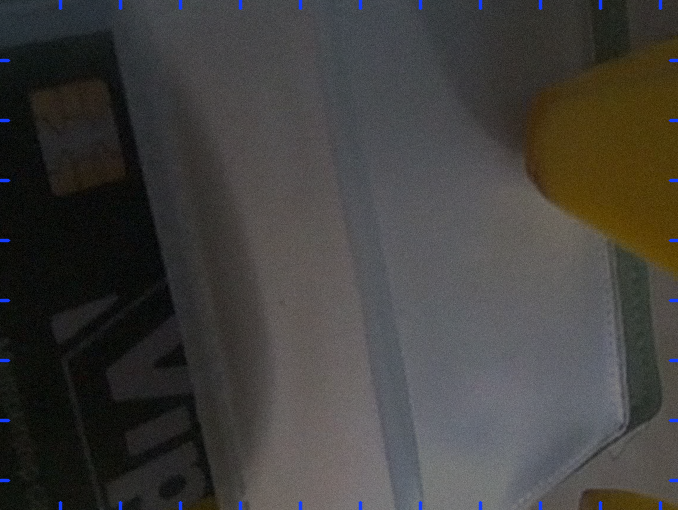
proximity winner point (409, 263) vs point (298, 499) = point (298, 499)
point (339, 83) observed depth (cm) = 12.8
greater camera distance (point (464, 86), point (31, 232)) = point (464, 86)
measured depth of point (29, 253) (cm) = 9.8
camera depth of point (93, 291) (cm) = 10.2
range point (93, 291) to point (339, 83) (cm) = 4.6
